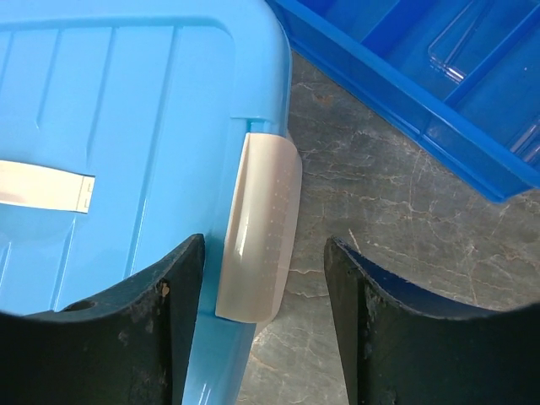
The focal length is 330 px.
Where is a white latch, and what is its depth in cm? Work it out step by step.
Position in the image: (32, 186)
Opposite edges: (42, 207), (47, 168)
Size in the image = sqrt((47 - 42)^2 + (207 - 168)^2) = 39 px
Real size ≈ 2.2 cm
Distance = focal length * real size / size in the image = 330 * 2.2 / 39 = 18.6 cm
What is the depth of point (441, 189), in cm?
29.2
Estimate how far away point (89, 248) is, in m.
0.170
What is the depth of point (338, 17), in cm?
33.7
